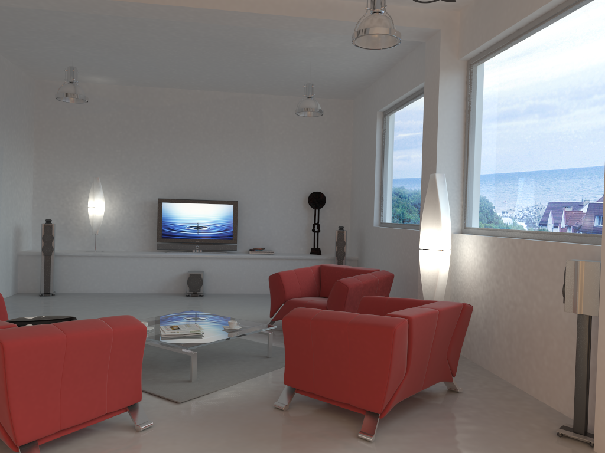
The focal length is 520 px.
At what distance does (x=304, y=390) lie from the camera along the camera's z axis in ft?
11.8

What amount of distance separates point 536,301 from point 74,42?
6208 millimetres

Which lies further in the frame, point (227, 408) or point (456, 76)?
point (456, 76)

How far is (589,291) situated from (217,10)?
159 inches

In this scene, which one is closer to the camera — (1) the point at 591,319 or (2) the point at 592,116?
(1) the point at 591,319

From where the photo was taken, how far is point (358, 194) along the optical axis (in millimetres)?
9133

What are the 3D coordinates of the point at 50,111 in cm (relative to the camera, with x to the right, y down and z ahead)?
(-425, -195, 883)

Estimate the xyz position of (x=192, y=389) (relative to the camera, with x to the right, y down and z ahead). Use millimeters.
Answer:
(-824, 1228, 3939)

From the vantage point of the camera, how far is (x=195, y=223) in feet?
29.6

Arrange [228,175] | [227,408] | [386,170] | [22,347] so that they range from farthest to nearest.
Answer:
[228,175], [386,170], [227,408], [22,347]

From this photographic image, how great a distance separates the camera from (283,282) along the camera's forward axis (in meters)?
5.99

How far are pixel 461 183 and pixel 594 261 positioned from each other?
234 centimetres

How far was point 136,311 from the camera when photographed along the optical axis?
702 cm

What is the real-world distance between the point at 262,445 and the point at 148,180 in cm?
688

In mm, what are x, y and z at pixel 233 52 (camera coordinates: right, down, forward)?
(-926, -2329, 6990)

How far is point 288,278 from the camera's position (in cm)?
607

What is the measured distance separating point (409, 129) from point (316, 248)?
307cm

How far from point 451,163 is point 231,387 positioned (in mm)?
3161

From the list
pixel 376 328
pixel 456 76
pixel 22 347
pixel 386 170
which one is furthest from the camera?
pixel 386 170

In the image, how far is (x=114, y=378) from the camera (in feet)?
10.3

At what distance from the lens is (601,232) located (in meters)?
3.53

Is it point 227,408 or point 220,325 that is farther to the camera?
point 220,325

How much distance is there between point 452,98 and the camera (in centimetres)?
543
